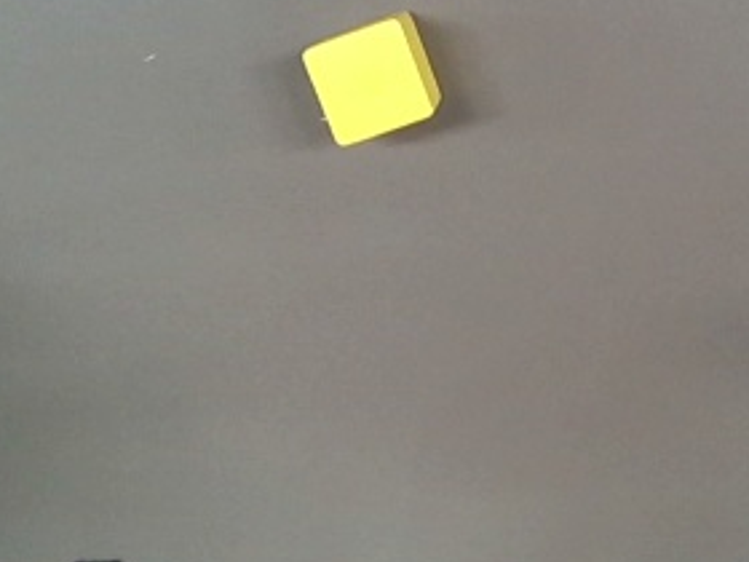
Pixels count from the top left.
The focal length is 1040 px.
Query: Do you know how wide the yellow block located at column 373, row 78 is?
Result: 5.7 cm
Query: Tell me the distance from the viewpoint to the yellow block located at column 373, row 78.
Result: 49.0 cm
